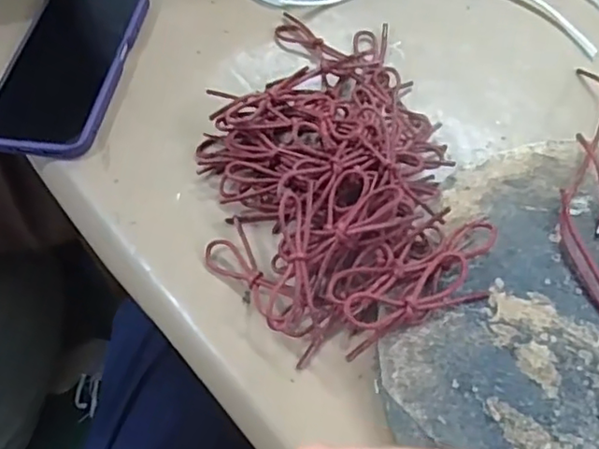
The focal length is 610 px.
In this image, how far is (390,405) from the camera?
0.995 ft

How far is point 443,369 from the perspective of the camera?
1.007 ft

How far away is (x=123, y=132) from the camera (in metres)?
0.41

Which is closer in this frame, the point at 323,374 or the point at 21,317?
the point at 323,374

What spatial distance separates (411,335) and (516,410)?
0.197 ft

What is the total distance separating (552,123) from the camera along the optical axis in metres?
0.40

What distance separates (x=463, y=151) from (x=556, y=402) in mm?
163

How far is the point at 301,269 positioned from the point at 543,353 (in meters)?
0.13

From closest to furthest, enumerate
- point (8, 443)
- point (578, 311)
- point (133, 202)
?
point (578, 311) → point (133, 202) → point (8, 443)

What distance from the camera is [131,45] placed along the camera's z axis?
444 millimetres

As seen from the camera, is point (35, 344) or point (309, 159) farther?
point (35, 344)

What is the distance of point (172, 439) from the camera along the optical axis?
0.38m

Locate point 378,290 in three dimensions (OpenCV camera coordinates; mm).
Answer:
(41, 34, 319)

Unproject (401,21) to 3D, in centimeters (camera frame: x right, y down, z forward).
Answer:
(7.4, -14.9, 44.6)

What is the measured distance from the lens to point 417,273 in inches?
12.63

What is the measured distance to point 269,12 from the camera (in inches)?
17.92

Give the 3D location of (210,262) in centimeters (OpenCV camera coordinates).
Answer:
(-5.2, 2.2, 35.6)

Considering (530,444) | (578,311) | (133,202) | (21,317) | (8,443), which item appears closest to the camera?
(530,444)

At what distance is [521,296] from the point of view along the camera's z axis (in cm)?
32.6

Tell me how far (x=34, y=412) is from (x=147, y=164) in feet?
2.32

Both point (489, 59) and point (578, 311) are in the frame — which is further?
point (489, 59)

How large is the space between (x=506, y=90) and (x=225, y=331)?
0.813 feet

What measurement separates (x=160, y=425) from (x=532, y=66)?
343mm
